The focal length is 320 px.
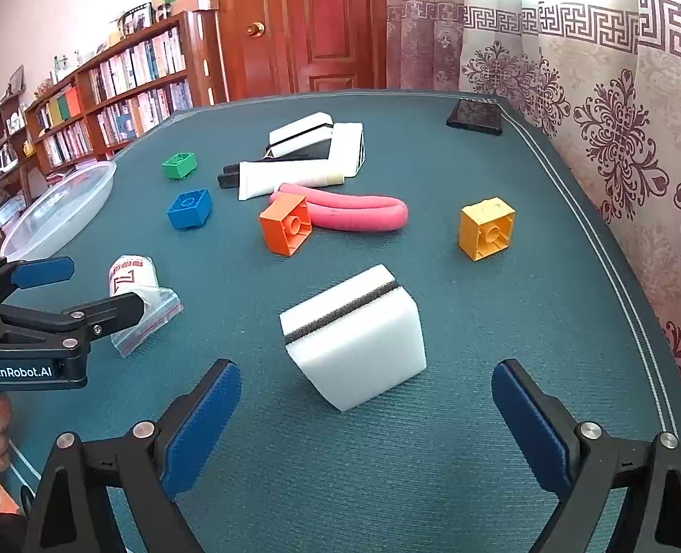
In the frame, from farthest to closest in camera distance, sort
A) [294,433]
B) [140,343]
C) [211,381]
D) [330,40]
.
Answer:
1. [330,40]
2. [140,343]
3. [294,433]
4. [211,381]

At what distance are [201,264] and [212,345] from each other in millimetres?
80

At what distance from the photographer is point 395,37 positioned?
64.5 centimetres

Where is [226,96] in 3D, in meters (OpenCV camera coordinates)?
(-0.545, -0.829, 1.249)

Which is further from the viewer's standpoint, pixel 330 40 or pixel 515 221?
pixel 330 40

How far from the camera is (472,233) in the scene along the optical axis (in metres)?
0.189

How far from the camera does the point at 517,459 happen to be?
0.360 feet

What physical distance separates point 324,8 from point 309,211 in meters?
1.205

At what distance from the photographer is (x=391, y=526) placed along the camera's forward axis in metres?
0.100

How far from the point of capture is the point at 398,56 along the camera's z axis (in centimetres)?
67.5

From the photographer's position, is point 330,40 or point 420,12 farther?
point 330,40

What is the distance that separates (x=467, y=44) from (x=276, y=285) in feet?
1.975

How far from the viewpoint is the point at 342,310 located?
11.9cm

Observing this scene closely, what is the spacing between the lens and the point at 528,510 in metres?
0.091

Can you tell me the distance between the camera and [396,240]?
0.733 ft

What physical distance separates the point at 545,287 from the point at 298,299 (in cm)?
16.0

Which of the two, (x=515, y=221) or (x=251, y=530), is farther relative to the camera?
(x=515, y=221)

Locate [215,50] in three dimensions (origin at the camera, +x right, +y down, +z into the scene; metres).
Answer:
(-0.572, -0.983, 1.069)

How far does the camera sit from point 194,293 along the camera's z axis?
0.678ft

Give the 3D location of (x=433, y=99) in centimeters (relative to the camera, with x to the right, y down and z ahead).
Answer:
(16.3, -32.2, 49.9)

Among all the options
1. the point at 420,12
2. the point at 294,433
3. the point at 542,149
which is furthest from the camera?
the point at 420,12

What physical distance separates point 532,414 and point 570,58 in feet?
1.304

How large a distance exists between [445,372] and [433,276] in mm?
68
